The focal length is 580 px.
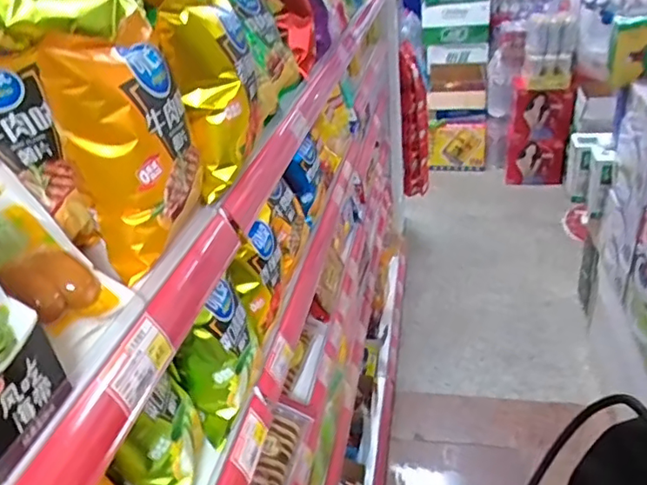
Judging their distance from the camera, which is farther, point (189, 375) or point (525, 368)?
point (525, 368)

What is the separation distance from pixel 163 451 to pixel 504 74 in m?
2.358

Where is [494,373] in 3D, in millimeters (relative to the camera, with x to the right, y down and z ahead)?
(541, 415, 1823)

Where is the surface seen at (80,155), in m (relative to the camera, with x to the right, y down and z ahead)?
(-0.184, -0.066, 0.436)

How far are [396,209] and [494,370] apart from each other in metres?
0.761

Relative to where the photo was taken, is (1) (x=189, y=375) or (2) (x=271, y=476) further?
(2) (x=271, y=476)

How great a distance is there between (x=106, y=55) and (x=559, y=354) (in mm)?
1794

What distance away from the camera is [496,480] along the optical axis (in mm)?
1545

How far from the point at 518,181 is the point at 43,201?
251.4cm

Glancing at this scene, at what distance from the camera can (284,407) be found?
0.909 m

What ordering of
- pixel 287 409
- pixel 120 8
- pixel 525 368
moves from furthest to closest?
1. pixel 525 368
2. pixel 287 409
3. pixel 120 8

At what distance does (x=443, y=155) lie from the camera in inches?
111.38

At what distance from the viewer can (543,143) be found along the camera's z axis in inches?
99.49

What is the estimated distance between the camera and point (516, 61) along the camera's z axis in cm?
237.8

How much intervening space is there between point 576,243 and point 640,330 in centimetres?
108.1

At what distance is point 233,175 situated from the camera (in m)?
0.566

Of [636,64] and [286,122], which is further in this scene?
[636,64]

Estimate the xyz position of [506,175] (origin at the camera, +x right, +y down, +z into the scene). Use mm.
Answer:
(866, -319, 2723)

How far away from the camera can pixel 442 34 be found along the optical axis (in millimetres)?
2590

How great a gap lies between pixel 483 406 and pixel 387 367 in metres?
0.306

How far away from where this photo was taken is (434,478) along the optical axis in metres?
1.577

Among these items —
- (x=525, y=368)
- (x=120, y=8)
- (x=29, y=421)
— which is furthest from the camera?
(x=525, y=368)

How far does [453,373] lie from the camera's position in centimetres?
184.9
